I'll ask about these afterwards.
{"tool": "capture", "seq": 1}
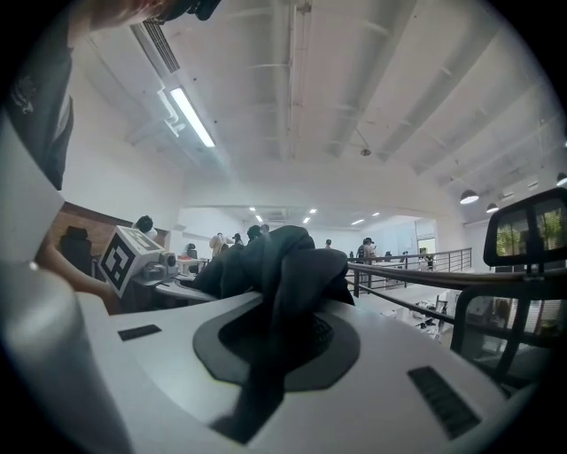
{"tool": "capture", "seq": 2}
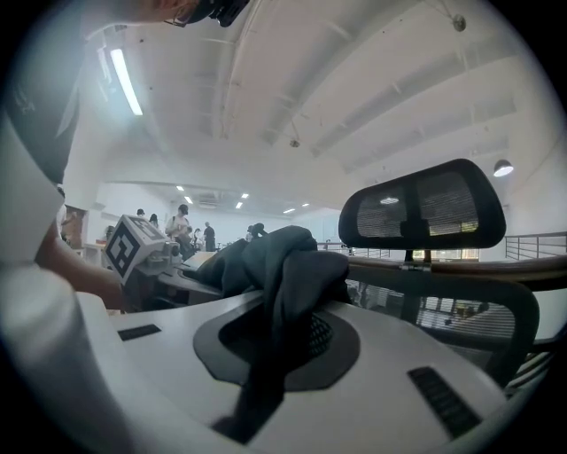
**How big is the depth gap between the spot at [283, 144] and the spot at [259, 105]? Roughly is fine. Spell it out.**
Four feet

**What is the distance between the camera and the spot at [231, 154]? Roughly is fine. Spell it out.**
Ten feet

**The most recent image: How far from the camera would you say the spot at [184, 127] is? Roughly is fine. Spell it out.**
Seven feet

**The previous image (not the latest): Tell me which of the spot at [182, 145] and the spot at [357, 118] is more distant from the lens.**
The spot at [182, 145]

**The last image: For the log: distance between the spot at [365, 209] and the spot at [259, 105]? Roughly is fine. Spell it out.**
Ten feet

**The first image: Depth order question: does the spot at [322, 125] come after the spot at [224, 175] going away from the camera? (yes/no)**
No

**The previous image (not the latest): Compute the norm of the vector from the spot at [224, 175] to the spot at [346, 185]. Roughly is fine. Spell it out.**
Eleven feet

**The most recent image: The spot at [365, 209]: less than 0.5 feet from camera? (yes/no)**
No

